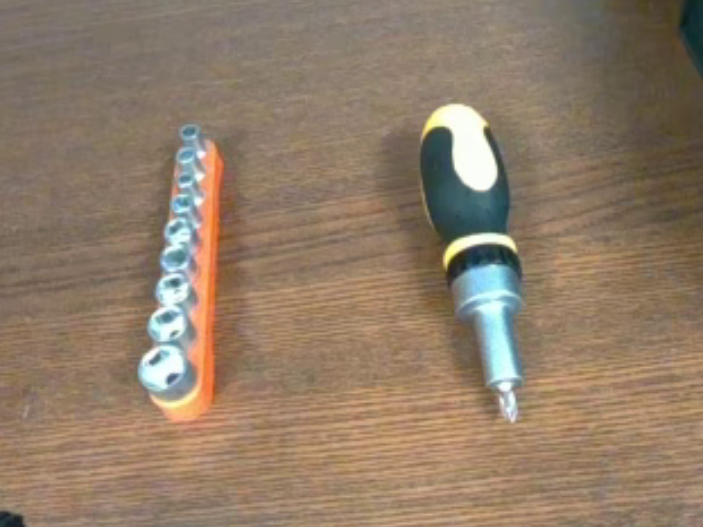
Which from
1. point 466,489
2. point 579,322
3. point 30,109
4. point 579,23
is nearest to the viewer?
point 466,489

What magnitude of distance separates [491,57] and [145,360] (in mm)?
200

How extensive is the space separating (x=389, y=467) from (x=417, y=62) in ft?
0.62

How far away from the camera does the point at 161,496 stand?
0.743ft

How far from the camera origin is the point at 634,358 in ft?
0.75

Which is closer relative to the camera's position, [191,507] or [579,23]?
[191,507]

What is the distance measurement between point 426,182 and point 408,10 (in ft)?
0.44

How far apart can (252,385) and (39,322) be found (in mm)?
90

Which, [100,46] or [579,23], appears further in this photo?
[100,46]

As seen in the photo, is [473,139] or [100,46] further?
[100,46]

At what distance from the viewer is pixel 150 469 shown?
0.23m

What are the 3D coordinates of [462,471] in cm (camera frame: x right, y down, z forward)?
(3.3, 6.2, 21.6)

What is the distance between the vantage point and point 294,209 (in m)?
0.29

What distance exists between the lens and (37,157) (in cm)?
33.1

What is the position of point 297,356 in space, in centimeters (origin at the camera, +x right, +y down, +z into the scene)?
(-1.8, 3.2, 24.9)

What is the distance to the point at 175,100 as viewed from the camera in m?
0.34

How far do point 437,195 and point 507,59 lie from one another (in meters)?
0.10

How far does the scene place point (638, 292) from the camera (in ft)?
0.80

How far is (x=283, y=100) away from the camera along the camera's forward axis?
0.33m

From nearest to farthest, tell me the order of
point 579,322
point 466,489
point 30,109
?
1. point 466,489
2. point 579,322
3. point 30,109

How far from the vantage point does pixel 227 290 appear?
27.1cm

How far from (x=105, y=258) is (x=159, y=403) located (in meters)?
0.08

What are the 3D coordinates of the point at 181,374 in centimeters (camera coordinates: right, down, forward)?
(-5.2, 3.4, 22.8)
